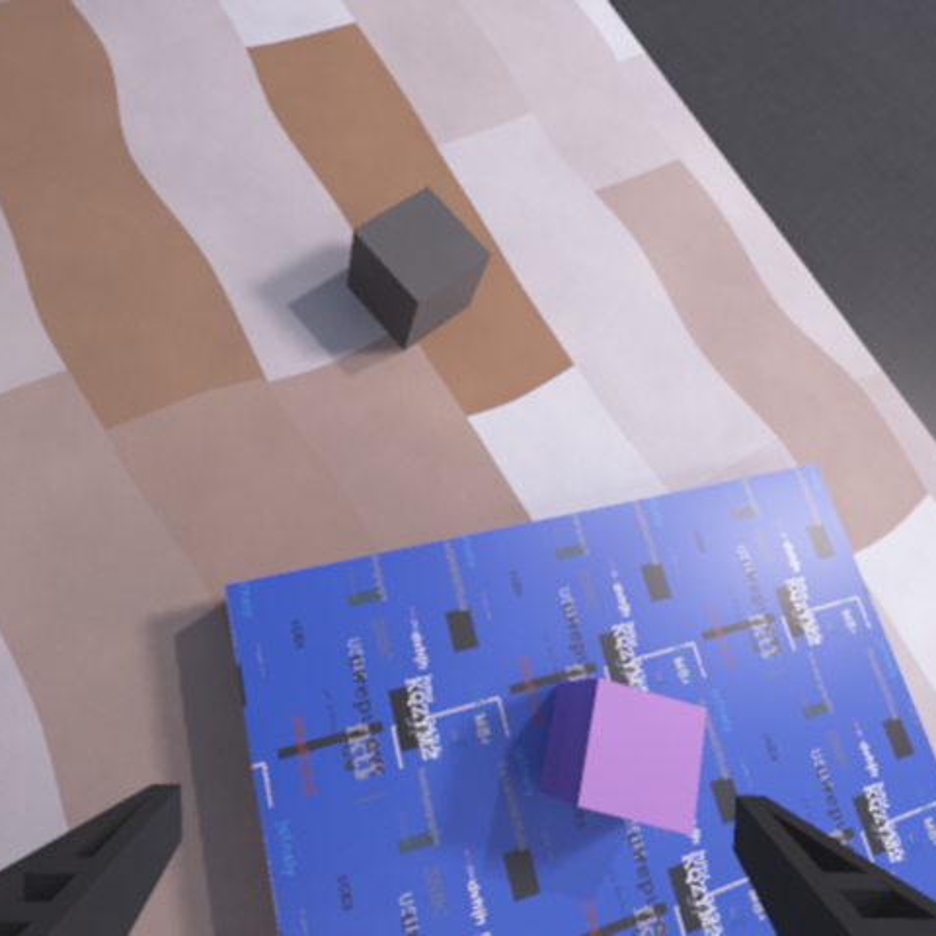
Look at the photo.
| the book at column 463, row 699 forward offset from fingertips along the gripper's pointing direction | 3.2 in. |
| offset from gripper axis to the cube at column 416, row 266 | Left by 0.6 in, then up by 4.0 in. |
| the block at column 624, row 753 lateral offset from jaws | Right by 1.5 in. |
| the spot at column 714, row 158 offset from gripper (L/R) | Right by 4.3 in. |
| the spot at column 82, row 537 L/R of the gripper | Left. |
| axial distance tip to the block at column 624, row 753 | 2.2 in. |
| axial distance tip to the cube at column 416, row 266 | 4.8 in. |
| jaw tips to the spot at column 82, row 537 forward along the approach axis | 3.8 in. |
